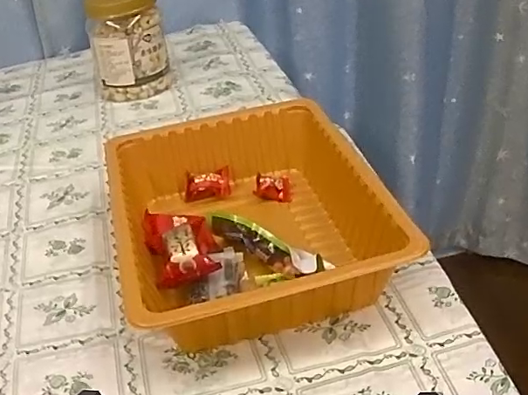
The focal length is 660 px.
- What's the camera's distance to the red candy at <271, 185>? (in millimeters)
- About 618mm.
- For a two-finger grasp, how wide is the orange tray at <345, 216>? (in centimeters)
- About 21.4cm.
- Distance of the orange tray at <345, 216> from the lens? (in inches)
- About 22.3in.
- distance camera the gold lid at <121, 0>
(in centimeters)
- About 76.8cm.
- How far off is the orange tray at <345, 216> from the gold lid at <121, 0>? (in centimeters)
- About 42.7cm.
